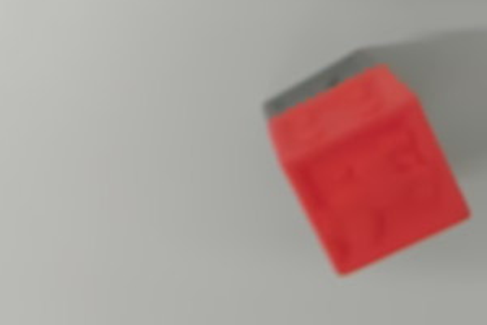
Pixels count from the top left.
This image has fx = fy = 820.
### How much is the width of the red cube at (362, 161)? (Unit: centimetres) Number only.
5.4

